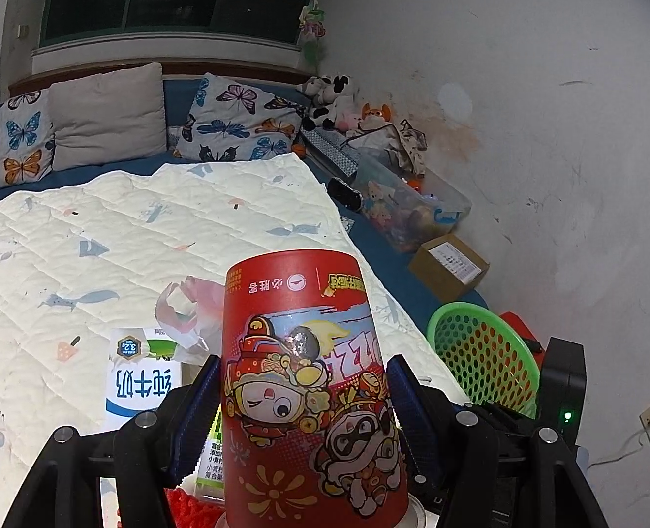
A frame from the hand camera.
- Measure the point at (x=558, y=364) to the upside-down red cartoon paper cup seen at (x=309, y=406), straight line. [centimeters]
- 12.6 cm
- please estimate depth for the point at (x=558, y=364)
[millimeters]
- 112 mm
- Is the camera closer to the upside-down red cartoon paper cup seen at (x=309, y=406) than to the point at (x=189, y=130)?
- yes
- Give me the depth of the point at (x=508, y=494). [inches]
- 4.1 in
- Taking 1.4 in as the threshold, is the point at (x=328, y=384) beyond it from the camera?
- yes
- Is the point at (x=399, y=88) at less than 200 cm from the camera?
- yes
